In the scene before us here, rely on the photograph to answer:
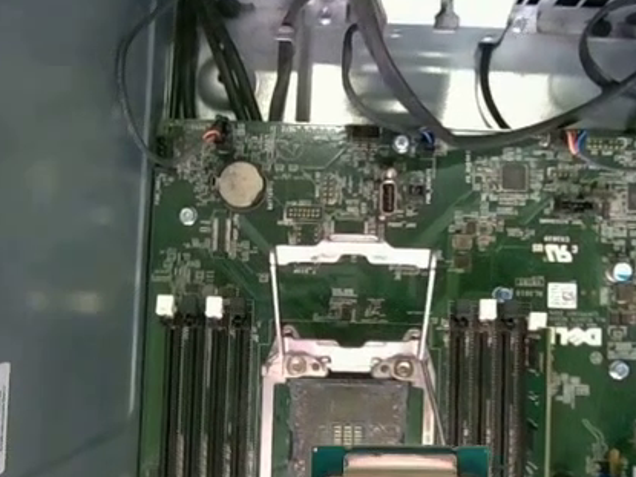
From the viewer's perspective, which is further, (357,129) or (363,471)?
(357,129)

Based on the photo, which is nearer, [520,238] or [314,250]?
[314,250]

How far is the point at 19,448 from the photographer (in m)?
0.176

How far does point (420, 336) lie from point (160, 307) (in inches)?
4.25

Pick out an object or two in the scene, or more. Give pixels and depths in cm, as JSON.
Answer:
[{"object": "empty square socket", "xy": [344, 416], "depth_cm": 26.1}, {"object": "green motherboard", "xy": [596, 230], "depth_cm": 26.7}]

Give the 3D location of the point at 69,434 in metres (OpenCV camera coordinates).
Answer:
(-0.083, 0.066, 0.208)

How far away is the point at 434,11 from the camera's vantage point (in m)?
0.198

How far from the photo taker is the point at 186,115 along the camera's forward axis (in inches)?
11.66

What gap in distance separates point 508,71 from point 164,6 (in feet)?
0.521

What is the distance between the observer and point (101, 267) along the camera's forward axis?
23.2cm

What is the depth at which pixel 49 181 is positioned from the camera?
193 millimetres

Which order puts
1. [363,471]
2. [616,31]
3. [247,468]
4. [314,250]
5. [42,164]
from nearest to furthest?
1. [363,471]
2. [42,164]
3. [314,250]
4. [247,468]
5. [616,31]

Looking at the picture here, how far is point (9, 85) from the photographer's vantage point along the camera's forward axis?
168 mm

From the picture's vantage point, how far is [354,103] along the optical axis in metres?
0.287

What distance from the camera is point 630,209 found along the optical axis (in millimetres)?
267

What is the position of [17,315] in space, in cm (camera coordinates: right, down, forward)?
(-8.4, 2.2, 17.5)

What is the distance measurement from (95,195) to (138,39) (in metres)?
0.076

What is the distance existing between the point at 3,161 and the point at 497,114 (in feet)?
0.666
